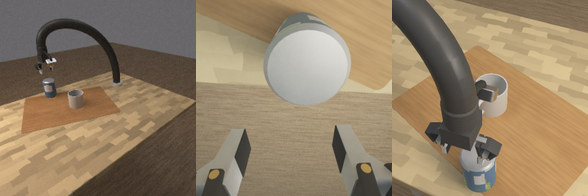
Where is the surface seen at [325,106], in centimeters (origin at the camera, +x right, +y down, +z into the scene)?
(26.8, 7.1, 127.2)

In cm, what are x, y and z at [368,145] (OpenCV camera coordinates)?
(78.3, 50.4, 155.5)

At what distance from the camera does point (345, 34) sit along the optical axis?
0.683ft

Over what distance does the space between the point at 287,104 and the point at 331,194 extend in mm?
1755

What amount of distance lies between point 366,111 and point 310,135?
1.863 feet

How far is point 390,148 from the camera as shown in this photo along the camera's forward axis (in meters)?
1.580

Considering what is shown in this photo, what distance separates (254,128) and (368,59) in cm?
135.9

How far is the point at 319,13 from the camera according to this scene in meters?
0.194

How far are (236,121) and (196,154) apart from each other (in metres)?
0.775

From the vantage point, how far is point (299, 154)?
1.651 m

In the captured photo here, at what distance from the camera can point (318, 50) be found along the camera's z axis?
0.112m

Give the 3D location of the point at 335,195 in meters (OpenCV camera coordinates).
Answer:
(0.619, 1.454, 2.197)

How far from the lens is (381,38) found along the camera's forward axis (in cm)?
21.0

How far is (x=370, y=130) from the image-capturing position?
4.688ft

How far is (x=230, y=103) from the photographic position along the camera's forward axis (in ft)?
4.161

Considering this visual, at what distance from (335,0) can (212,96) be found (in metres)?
1.279

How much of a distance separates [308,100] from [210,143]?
69.37 inches

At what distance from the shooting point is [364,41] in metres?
0.213
